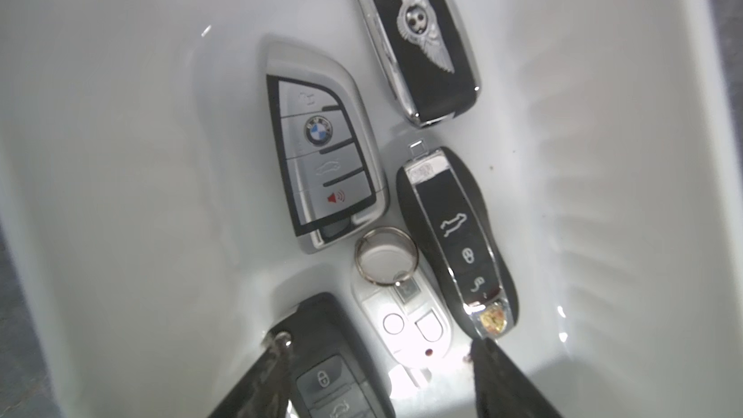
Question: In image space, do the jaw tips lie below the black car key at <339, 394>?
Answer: No.

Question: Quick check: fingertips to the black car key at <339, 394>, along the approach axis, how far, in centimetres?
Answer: Close to 0.9 cm.

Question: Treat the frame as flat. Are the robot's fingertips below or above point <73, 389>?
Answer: In the frame, the robot's fingertips are above point <73, 389>.

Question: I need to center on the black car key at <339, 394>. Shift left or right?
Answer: The answer is left.

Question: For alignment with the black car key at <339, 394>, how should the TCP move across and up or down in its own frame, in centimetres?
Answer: The gripper should go 1.6 cm to the left and 3.7 cm down.

